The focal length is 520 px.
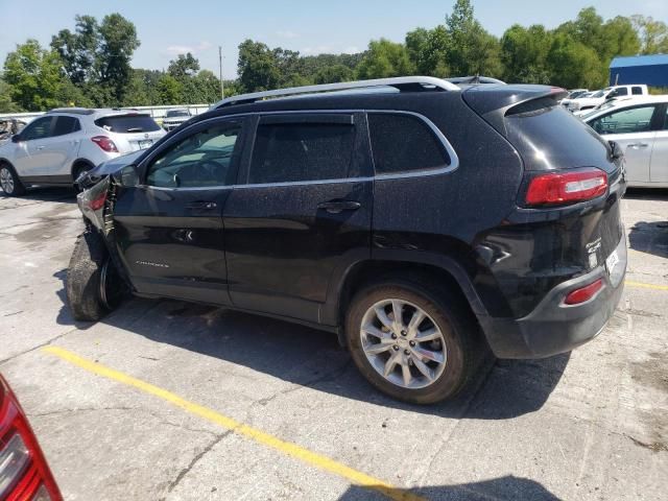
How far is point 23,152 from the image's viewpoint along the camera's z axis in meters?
11.3

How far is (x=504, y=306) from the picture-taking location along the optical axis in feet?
8.92

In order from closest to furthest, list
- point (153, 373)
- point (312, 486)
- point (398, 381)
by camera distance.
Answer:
1. point (312, 486)
2. point (398, 381)
3. point (153, 373)

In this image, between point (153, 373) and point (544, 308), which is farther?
point (153, 373)

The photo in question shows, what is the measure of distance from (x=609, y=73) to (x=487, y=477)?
6694 centimetres

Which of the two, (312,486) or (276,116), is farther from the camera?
(276,116)

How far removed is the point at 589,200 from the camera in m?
2.68

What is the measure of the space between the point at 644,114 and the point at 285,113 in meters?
7.35

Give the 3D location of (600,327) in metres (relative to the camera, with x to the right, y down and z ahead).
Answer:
(1.46, 0.42, 2.87)

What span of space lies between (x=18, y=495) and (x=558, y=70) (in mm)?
65318

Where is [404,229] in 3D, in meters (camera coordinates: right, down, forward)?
(0.39, -0.12, 2.90)

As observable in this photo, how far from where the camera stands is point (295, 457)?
2.82 metres

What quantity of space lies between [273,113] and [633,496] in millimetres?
2942

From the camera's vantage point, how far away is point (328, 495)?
99.9 inches

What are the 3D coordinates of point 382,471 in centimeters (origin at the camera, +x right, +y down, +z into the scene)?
(25, 112, 267)

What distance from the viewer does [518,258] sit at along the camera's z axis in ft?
8.65

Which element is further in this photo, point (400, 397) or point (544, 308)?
point (400, 397)

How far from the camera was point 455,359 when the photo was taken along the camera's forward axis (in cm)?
295

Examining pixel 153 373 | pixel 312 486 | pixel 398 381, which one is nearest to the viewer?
pixel 312 486

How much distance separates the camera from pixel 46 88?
172ft

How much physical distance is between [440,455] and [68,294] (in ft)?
11.7

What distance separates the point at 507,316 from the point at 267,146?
1.89 m

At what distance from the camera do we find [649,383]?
3.29 metres
